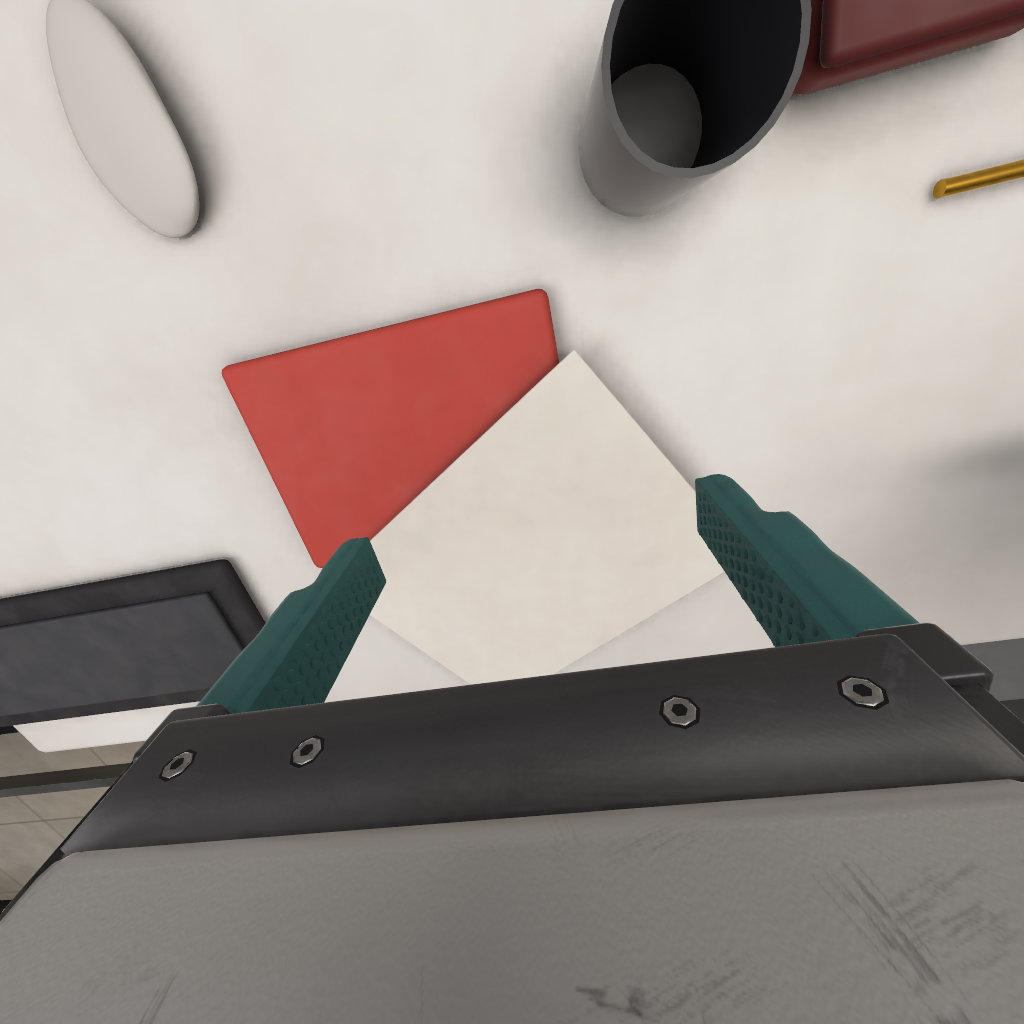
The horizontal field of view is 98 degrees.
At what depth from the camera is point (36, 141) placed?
13.40 inches

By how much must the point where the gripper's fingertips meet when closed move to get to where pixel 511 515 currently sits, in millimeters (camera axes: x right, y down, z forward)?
(-6, -4, 285)

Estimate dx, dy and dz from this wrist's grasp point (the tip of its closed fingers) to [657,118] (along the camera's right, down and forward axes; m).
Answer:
(0.097, -0.286, 0.160)

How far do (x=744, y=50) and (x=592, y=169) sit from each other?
9.4 cm

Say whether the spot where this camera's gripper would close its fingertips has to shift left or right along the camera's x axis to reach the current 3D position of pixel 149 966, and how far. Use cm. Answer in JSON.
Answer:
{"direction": "left", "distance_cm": 4.0}

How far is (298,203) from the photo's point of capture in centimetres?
35.0

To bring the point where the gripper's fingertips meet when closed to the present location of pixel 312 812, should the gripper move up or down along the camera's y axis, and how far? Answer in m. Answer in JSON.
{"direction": "down", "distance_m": 0.029}

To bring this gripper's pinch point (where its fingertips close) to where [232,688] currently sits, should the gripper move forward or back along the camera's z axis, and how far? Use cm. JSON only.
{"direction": "back", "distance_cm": 5.6}

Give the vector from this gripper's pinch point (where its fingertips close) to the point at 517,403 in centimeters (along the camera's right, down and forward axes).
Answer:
(-0.1, -10.1, 22.8)

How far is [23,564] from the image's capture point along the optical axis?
524 millimetres

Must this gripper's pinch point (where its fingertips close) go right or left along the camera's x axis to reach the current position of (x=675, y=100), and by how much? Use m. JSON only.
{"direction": "right", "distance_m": 0.108}

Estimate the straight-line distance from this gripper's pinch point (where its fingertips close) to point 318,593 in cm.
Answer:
6.8

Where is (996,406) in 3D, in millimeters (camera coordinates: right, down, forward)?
(429, -93, 392)

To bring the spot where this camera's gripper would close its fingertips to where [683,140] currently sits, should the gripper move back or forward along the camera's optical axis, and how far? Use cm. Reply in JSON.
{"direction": "forward", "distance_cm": 16.5}

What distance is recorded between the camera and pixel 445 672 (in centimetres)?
56.8

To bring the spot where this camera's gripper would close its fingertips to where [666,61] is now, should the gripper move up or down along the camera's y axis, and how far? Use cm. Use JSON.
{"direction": "up", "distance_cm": 30.9}

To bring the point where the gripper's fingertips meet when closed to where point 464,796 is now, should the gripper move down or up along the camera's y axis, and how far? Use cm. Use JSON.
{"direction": "down", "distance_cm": 2.5}

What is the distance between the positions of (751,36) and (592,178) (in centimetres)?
10.5

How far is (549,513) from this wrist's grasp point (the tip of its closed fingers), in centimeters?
28.4

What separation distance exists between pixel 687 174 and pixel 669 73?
149 millimetres
